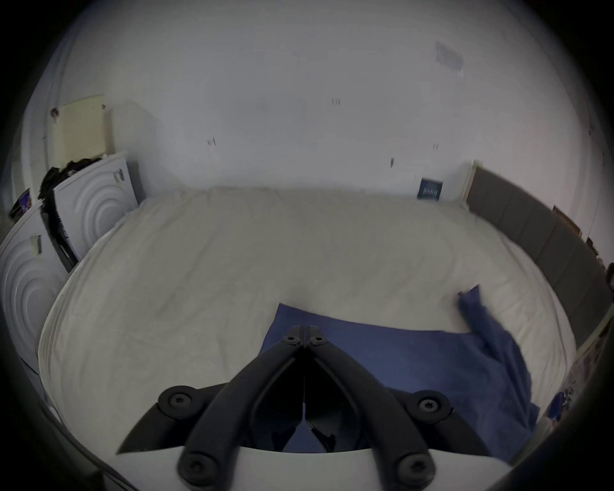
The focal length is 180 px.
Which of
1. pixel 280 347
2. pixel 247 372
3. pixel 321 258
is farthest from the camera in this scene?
pixel 321 258

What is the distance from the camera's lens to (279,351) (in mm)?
79

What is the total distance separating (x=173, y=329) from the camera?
11.01 inches

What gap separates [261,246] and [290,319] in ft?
0.789

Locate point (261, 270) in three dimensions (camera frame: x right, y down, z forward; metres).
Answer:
(-0.110, 0.059, 0.423)

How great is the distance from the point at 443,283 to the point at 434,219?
377 mm

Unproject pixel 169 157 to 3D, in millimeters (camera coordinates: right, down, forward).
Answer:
(-687, -442, 663)

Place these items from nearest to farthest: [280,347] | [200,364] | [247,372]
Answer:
1. [247,372]
2. [280,347]
3. [200,364]

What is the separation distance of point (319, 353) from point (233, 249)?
0.461 m

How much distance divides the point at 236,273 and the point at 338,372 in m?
0.394

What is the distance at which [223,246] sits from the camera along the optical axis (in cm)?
49.4

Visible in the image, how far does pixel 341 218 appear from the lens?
62.8 centimetres

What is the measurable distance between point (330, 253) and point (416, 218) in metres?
0.425

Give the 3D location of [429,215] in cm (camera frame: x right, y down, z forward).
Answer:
(52.5, -13.4, 66.2)

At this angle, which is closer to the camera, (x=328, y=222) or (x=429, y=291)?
(x=429, y=291)

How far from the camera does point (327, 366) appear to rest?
0.223ft

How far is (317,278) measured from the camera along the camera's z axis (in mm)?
408

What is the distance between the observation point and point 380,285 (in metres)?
0.390

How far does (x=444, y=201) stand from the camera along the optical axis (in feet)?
2.577

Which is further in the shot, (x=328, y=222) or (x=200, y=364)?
(x=328, y=222)

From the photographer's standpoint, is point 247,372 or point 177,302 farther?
point 177,302

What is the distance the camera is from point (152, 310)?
0.998 feet

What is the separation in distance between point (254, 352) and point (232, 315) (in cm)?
9.1
